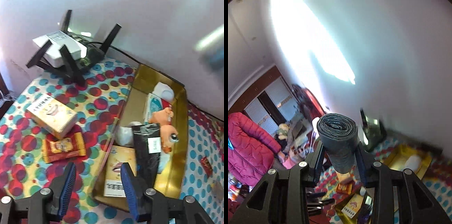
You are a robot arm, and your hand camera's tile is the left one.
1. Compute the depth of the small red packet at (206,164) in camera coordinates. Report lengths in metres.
0.285 metres
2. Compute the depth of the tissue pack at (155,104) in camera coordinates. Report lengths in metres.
0.313 metres
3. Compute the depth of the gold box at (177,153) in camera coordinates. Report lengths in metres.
0.265 metres
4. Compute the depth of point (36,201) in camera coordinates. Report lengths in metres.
0.055 metres
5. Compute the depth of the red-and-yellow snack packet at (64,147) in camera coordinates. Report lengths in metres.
0.220 metres
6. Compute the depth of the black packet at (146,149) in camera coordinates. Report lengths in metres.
0.209 metres
